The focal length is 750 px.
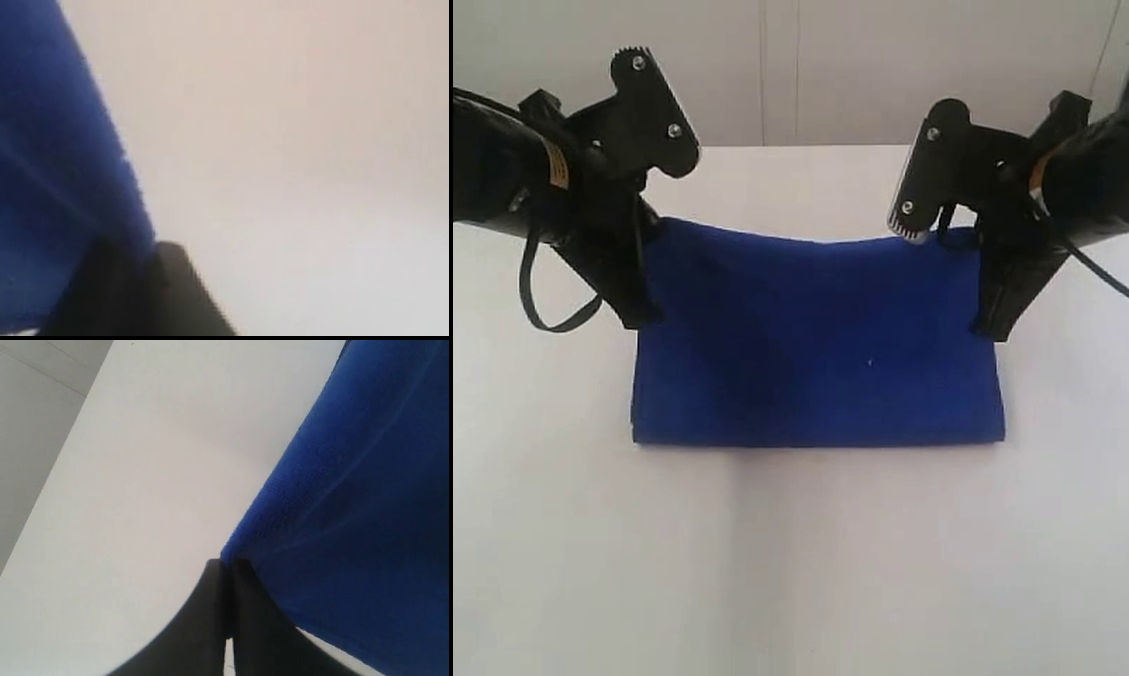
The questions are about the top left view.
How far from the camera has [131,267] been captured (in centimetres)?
10.5

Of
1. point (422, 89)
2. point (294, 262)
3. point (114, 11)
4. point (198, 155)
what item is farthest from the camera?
point (422, 89)

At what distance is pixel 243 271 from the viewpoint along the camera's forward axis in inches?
13.79

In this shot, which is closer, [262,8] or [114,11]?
[114,11]

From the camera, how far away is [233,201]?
13.52 inches

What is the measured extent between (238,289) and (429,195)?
0.17 m

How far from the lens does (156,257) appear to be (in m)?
0.11

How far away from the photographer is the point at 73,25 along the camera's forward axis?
0.905 ft

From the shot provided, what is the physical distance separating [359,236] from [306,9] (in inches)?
4.89

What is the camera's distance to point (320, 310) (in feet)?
1.28

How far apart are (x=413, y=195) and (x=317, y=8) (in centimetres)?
13.1

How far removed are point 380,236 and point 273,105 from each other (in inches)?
4.37

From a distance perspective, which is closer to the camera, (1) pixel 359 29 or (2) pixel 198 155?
(2) pixel 198 155

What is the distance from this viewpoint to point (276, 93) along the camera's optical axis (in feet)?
1.19

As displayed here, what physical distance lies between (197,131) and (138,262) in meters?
0.22

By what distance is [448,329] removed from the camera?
0.48 metres

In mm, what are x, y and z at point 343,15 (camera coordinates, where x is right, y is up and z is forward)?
(61, 79, 396)

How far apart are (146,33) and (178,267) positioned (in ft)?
0.68

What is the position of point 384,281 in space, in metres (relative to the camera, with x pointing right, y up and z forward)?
(0.086, -0.061, 0.431)

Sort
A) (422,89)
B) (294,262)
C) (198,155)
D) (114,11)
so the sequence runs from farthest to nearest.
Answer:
1. (422,89)
2. (294,262)
3. (198,155)
4. (114,11)

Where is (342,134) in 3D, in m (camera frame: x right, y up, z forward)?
(0.060, 0.018, 0.400)

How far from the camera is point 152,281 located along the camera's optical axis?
101mm
